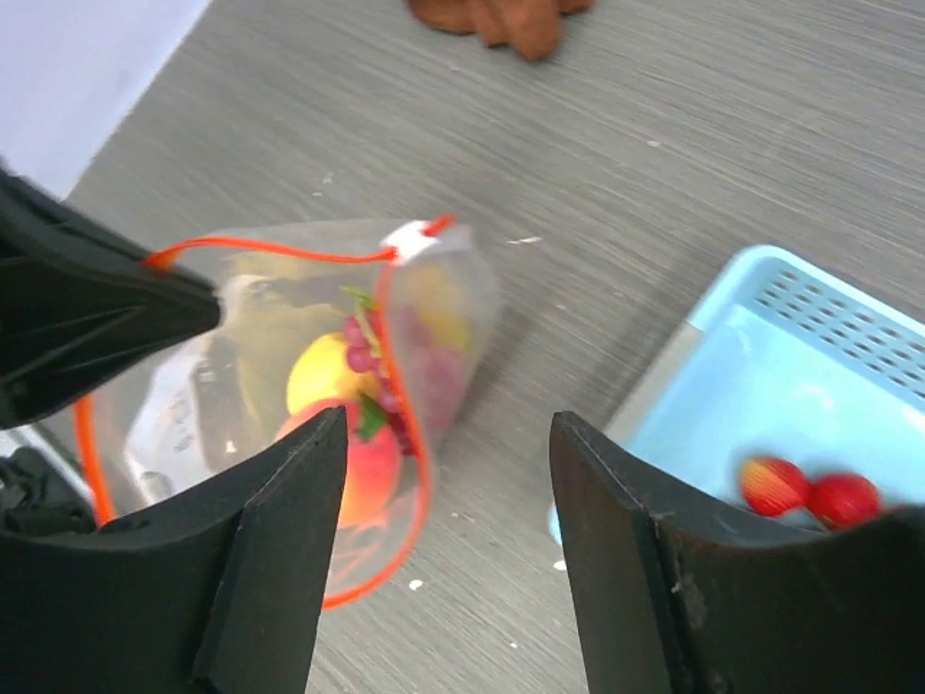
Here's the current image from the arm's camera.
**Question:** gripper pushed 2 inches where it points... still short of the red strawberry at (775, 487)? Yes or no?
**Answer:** Yes

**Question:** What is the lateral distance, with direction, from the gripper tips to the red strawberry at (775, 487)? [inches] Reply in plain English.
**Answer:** That's 7.6 inches right.

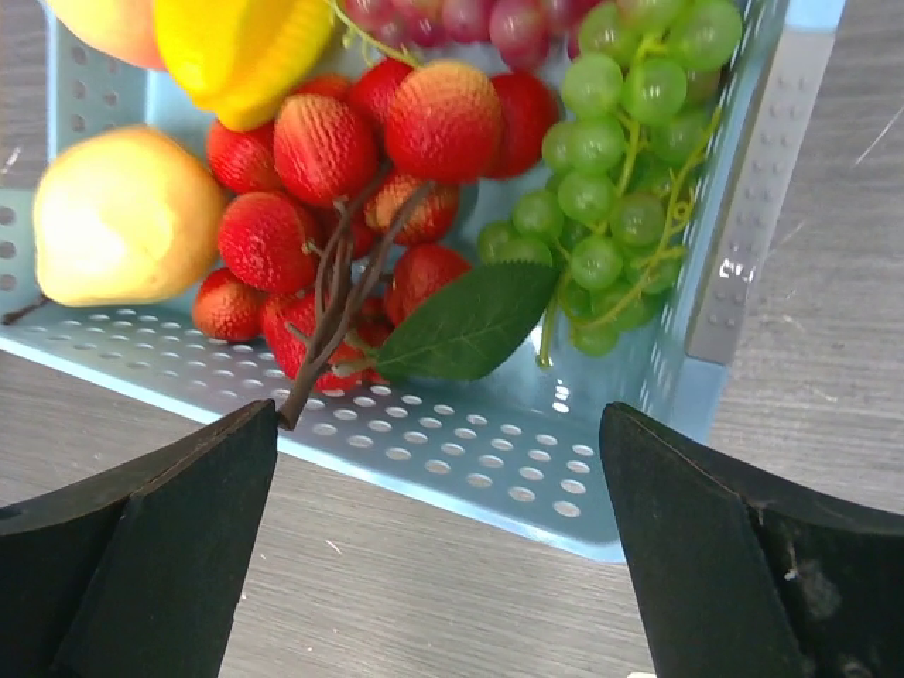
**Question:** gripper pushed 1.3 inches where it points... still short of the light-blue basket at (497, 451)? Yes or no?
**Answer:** No

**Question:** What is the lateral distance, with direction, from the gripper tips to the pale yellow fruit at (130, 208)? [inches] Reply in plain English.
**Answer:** That's 4.8 inches left.

